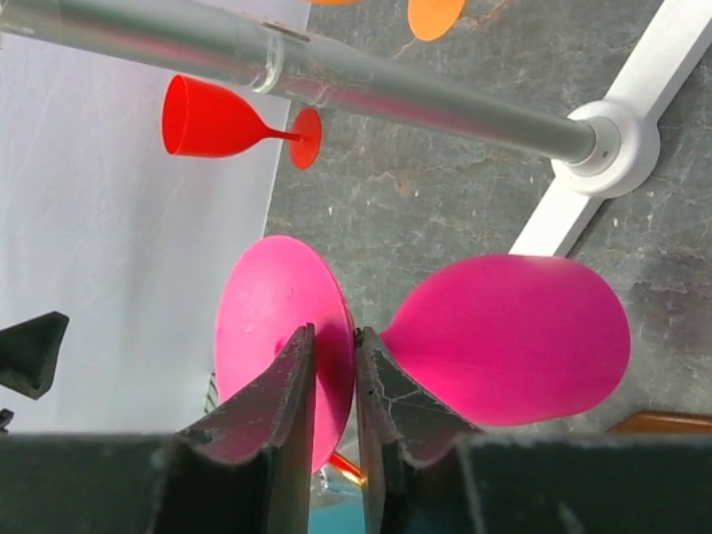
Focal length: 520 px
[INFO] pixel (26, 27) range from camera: 5.3 inches
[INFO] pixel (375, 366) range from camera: 4.4 inches
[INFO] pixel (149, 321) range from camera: 31.1 inches
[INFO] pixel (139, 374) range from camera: 32.3 inches
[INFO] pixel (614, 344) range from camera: 9.3 inches
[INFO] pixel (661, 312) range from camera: 12.5 inches
